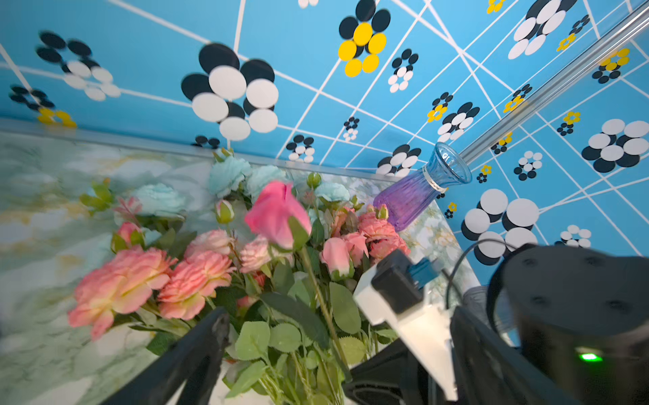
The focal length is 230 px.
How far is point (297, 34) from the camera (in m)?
0.36
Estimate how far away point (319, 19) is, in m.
0.35
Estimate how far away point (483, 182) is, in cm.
77.1
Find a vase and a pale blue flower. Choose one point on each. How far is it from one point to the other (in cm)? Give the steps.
Vase: pixel (411, 194), depth ≈ 51.4 cm
Pale blue flower: pixel (228, 172), depth ≈ 36.9 cm
Difference in the image plane ≈ 34.7 cm
Depth difference = 51.4 - 36.9 = 14.5 cm
Total distance = √(difference in the image plane² + depth difference²) = √(34.7² + 14.5²) = 37.6 cm
